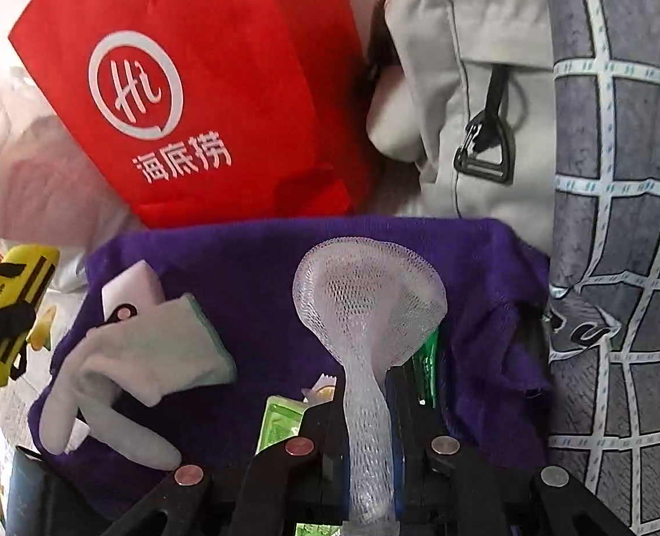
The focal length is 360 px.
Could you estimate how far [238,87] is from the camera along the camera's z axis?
17.8 centimetres

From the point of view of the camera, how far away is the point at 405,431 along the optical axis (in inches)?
3.16

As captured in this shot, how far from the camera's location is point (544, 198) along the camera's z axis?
0.159 metres

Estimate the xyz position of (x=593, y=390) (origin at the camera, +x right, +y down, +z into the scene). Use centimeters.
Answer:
(10.3, 4.8, 10.6)

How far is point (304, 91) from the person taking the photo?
0.580 feet

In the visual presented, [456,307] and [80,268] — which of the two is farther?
[80,268]

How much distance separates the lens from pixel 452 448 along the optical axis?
7.2 cm

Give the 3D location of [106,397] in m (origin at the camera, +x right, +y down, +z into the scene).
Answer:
(-0.127, 0.069, 0.160)

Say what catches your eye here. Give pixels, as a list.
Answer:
- white foam net [368, 310]

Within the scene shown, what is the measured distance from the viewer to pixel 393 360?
0.430 ft

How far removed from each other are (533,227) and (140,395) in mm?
229

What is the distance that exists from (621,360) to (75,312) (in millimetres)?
473

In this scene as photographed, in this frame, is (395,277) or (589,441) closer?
(589,441)

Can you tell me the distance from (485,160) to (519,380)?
114 millimetres

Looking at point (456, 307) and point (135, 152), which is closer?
point (456, 307)

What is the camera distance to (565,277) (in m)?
0.117

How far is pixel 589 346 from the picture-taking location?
0.115 m

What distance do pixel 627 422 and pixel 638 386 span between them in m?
0.021
